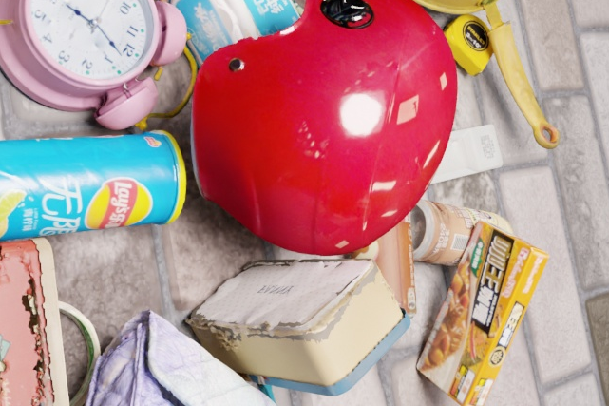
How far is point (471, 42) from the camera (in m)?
0.917
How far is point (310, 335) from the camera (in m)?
0.608
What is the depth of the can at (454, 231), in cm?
84.1
